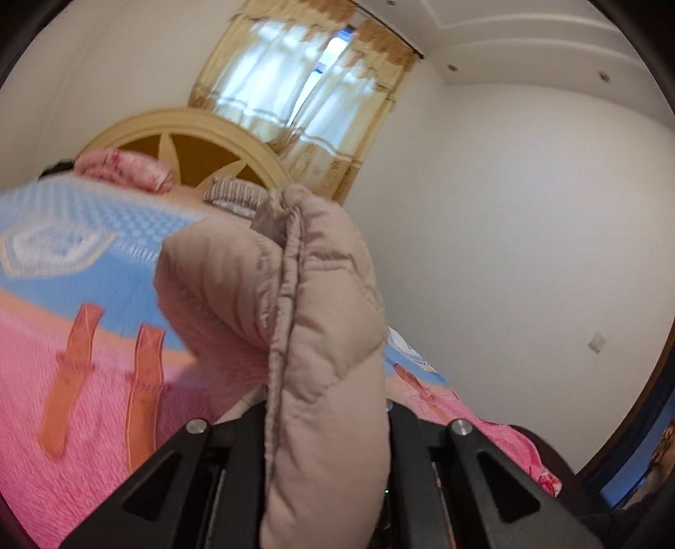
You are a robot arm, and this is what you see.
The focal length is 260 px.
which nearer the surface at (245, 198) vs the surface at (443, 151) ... the surface at (245, 198)
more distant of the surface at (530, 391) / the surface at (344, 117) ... the surface at (344, 117)
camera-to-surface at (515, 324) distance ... 1.2 m
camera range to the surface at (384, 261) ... 2.0 m
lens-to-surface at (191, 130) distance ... 1.3 m
